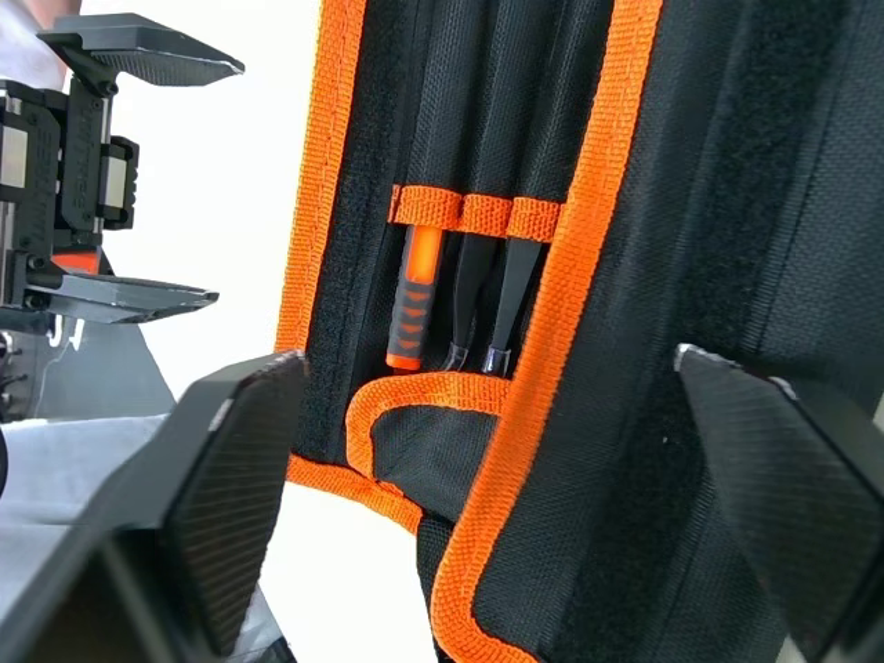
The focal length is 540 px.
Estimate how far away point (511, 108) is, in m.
0.13
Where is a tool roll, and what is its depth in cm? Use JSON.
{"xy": [557, 192], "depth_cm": 12.5}
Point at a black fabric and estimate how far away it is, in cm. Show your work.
Location: (428, 445)
Opposite edges: (406, 495), (441, 408)
Apparent size = sqrt((441 - 406)^2 + (495 - 408)^2) = 94 px
Real size ≈ 2.7 cm
Distance = focal length * real size / apparent size = 540 * 2.7 / 94 = 15.5 cm
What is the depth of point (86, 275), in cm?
17.9
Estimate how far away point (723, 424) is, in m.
0.09
